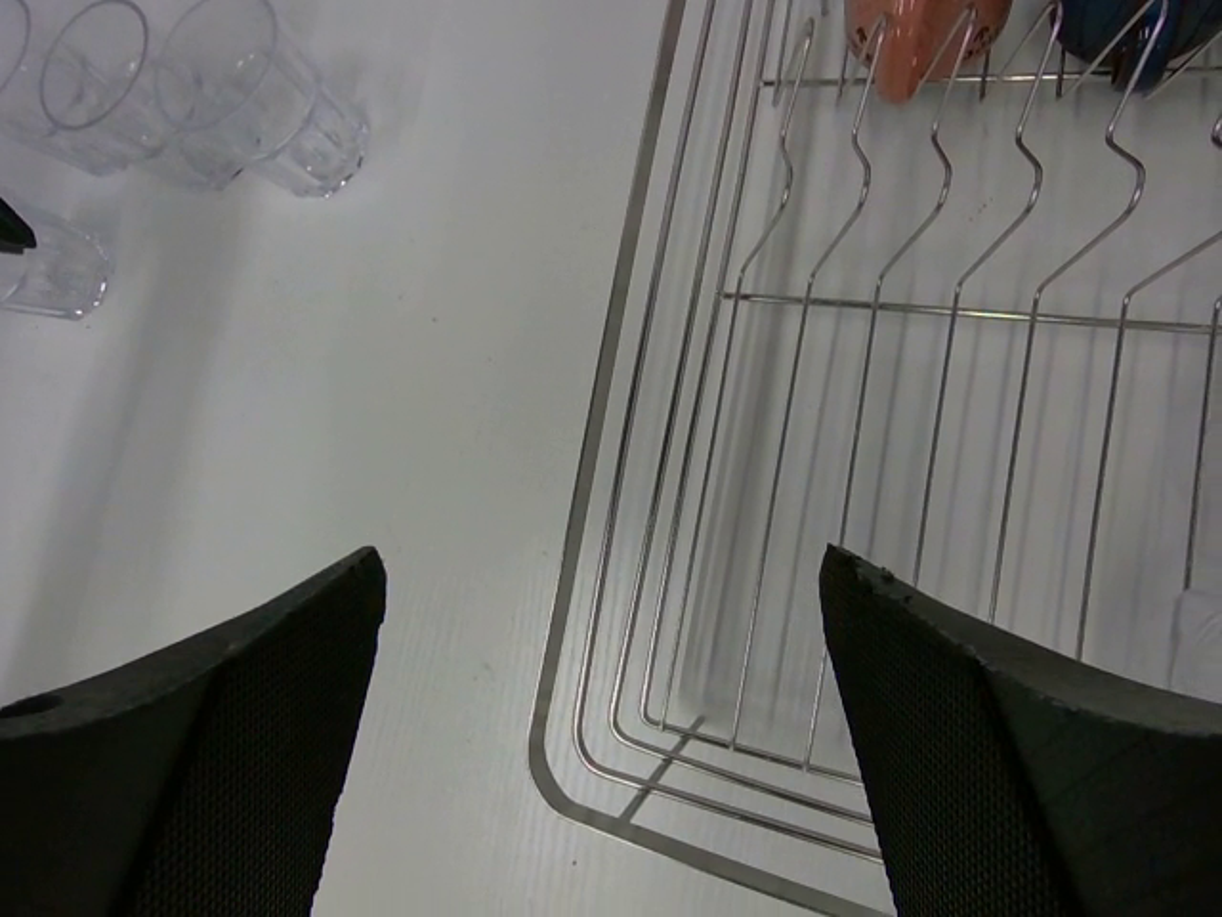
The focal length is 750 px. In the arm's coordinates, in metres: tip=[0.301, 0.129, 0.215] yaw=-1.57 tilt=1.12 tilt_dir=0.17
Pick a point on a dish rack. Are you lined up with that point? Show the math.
Dish rack: pixel (909, 335)
Going straight down, the gripper lands at: (747, 600)
Offset right in the image ≈ 0.079 m
Offset up in the image ≈ 0.116 m
Image right, in the arm's axes = (cos(yaw), sin(yaw)) = (cos(-1.57), sin(-1.57)) = (0.001, -1.000)
Image up, in the arm's axes = (-sin(yaw), cos(yaw)) = (1.000, 0.001)
Move = offset right × image right + offset up × image up = 0.079 × (0.001, -1.000) + 0.116 × (1.000, 0.001) = (0.116, -0.079) m
Goal = tip + move = (0.301, 0.129) + (0.116, -0.079) = (0.417, 0.050) m
Length of the move = √(0.116² + (-0.079)²) = 0.140 m
Lined up (within 0.02 m)? 0.140 ≥ 0.02, so no
